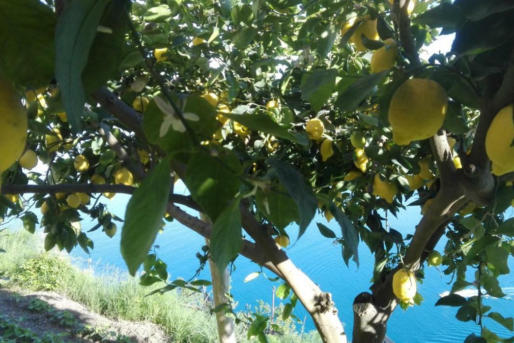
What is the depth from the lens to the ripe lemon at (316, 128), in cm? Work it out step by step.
Edges: (315, 118), (315, 140)
Real span across the view ~ 6.0 cm
Apparent span = 140 - 118 = 22 px
Focal length ~ 420 px
Depth = focal length * real span / apparent span = 420 * 6.0 / 22 = 114.5 cm
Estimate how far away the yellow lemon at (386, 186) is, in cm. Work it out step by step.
Edges: (373, 180), (396, 193)
Real span across the view ~ 7.3 cm
Apparent span = sqrt((396 - 373)**2 + (193 - 180)**2) = 26 px
Depth = focal length * real span / apparent span = 420 * 7.3 / 26 = 117.9 cm
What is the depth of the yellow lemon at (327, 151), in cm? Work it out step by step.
Edges: (324, 139), (328, 158)
Real span across the view ~ 5.9 cm
Apparent span = sqrt((328 - 324)**2 + (158 - 139)**2) = 19 px
Depth = focal length * real span / apparent span = 420 * 5.9 / 19 = 130.4 cm
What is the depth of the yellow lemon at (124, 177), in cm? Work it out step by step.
Edges: (114, 176), (132, 176)
Real span across the view ~ 6.0 cm
Apparent span = 132 - 114 = 18 px
Depth = focal length * real span / apparent span = 420 * 6.0 / 18 = 140.0 cm
